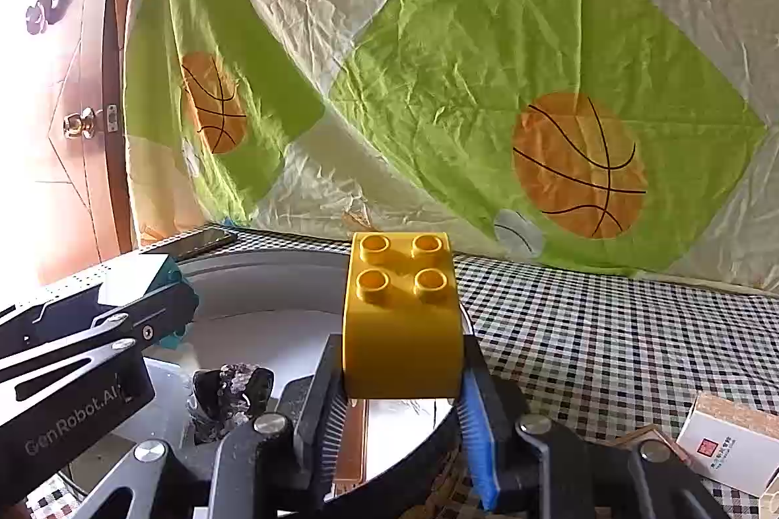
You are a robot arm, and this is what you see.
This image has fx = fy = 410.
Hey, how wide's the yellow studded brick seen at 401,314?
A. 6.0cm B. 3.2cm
B
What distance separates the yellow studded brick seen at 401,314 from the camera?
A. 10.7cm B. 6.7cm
A
